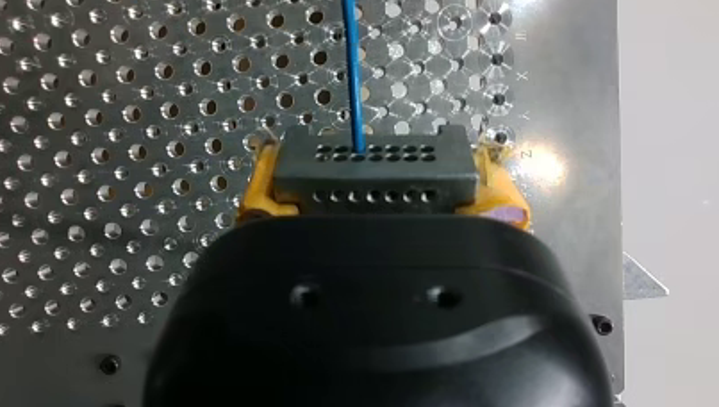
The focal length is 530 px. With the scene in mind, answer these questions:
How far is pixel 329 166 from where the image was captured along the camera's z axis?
0.407ft

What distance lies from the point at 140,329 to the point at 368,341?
0.861 feet

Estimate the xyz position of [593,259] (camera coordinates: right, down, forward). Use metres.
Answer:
(0.126, 0.030, 0.290)

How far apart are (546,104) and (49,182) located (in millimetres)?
267

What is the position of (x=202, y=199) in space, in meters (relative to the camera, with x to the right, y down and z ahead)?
(-0.085, -0.002, 0.288)

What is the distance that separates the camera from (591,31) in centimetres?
27.4

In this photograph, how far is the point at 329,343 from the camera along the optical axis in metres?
0.071

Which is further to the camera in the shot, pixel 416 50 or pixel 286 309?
pixel 416 50

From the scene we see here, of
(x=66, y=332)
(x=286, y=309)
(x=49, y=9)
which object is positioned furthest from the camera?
(x=66, y=332)

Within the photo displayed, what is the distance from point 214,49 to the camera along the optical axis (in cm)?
27.6

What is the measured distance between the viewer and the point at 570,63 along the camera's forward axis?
0.276 metres

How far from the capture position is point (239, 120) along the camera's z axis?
0.919 ft

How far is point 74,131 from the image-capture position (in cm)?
28.1

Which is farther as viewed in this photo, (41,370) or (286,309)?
(41,370)

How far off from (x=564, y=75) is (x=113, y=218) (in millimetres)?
249

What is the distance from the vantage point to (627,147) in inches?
11.47

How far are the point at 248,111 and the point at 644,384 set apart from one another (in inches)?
11.08
